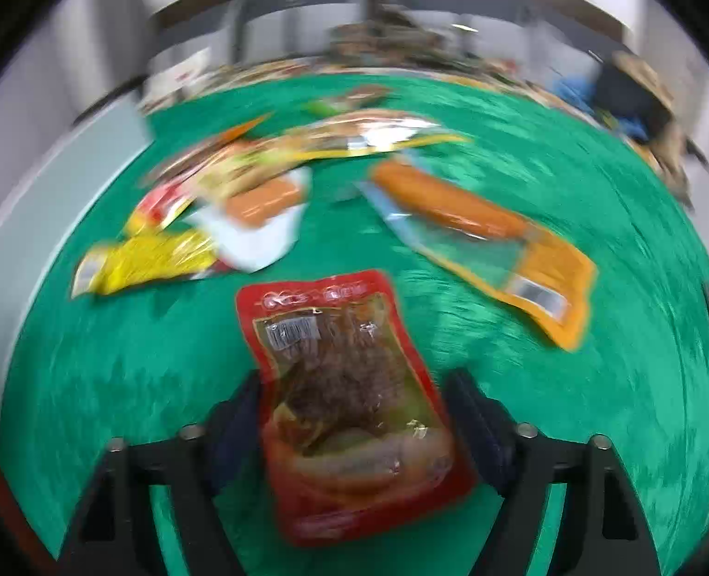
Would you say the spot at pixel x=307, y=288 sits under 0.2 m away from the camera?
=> Yep.
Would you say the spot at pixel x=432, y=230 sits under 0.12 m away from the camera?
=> Nope.
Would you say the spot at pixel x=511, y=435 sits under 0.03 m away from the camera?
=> Nope.
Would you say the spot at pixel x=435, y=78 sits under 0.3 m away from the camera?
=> Nope.
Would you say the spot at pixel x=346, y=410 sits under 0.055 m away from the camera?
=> Nope.
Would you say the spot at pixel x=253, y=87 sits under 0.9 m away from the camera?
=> Yep.
